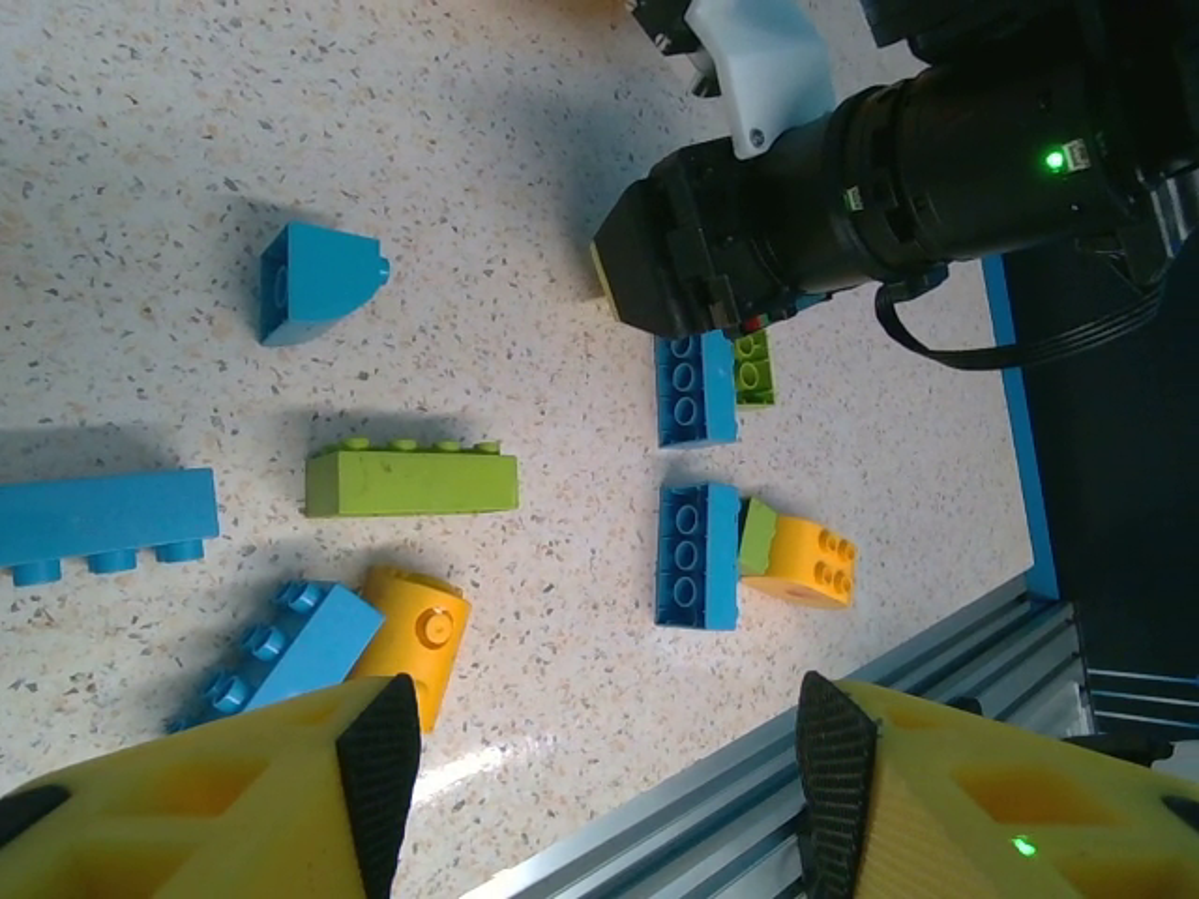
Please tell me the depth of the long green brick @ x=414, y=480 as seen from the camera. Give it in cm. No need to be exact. 23 centimeters
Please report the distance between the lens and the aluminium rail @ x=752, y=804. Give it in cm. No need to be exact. 36 centimeters
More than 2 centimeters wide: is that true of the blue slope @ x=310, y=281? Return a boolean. true
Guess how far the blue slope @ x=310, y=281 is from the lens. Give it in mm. 219 millimeters
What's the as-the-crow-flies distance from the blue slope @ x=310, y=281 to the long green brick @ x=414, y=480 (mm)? 68 millimeters
